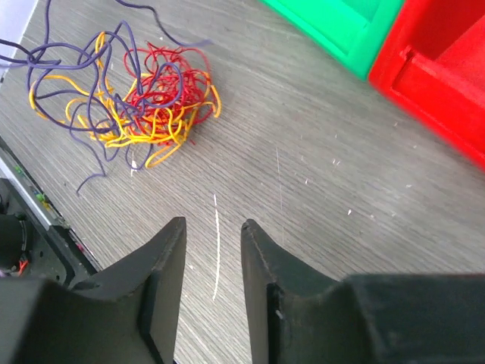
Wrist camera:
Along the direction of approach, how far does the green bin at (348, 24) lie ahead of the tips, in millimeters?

101 millimeters

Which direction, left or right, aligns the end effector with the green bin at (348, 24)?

Right

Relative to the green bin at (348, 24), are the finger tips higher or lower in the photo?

Lower

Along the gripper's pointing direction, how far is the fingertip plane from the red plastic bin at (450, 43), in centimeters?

9.7 centimeters

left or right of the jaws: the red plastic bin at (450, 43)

Right

